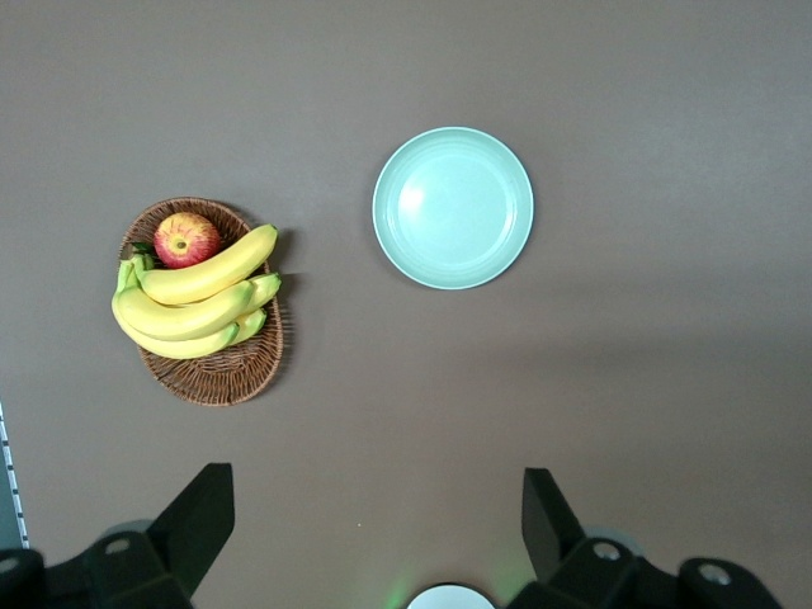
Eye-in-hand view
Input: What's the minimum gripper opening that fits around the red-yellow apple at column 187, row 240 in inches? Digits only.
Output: 2.9
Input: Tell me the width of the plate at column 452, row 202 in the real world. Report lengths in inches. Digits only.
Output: 7.8
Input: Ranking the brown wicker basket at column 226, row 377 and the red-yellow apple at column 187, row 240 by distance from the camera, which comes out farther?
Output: brown wicker basket
